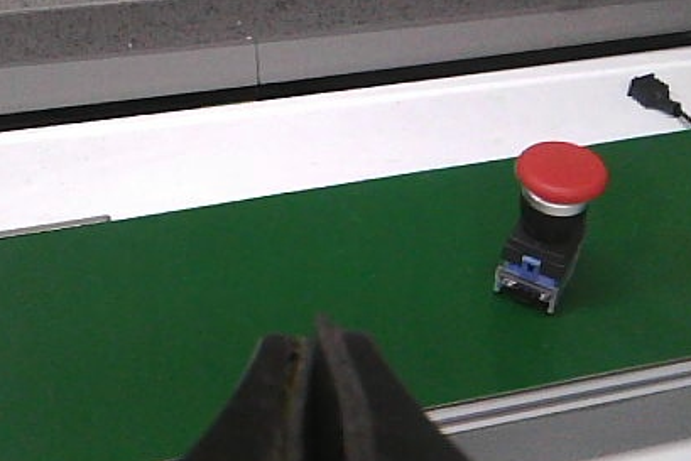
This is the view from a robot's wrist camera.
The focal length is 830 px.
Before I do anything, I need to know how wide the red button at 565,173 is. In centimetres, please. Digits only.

3.6

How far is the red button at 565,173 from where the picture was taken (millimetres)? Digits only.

347

